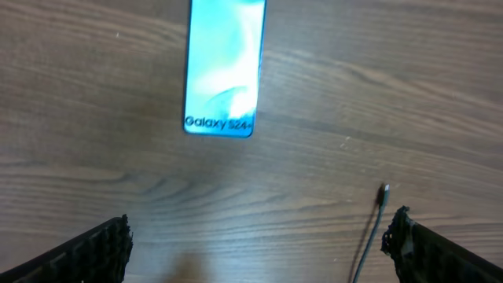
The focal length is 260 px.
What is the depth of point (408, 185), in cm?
32.9
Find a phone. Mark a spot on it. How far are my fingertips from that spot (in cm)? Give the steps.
Where the fingertips would meet: at (249, 232), depth ≈ 9.5 cm
Phone: at (225, 26), depth ≈ 25.3 cm
Ahead = object depth − fingertip depth = 25.3 − 9.5 = 15.8 cm
Right of the fingertips ≈ -2.5 cm
Down from the fingertips ≈ -14.8 cm
Straight-line distance = √(ahead² + right² + down²) = √(15.8² + (-2.5)² + (-14.8)²) = 21.8 cm
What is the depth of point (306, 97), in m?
0.287
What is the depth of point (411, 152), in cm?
32.1
